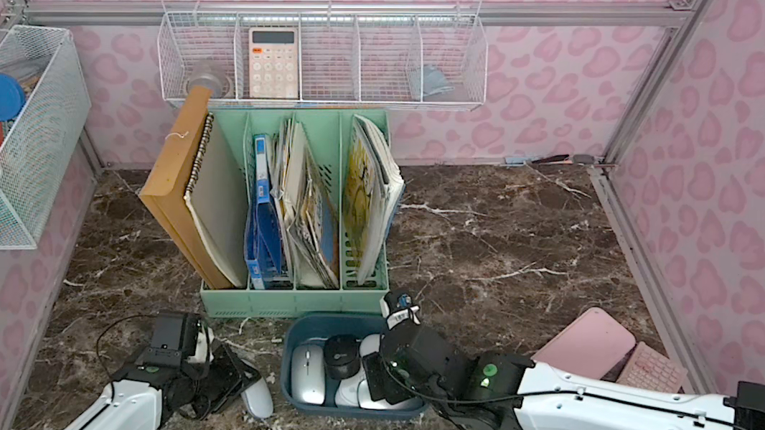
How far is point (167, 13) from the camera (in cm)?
93.3
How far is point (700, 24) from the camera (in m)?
0.968
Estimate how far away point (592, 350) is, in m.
0.918
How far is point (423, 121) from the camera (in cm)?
118.9
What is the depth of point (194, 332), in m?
0.739
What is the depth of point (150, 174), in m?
0.759
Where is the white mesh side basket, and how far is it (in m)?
(12, 212), 0.757 m
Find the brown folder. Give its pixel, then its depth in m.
(163, 193), 0.737 m
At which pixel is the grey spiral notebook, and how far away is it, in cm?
(217, 214), 85.8 cm
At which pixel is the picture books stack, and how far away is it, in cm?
(298, 176), 89.9 cm
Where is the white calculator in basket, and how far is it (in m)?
(273, 51), 0.953 m
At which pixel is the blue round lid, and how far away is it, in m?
(1, 98), 0.760 m
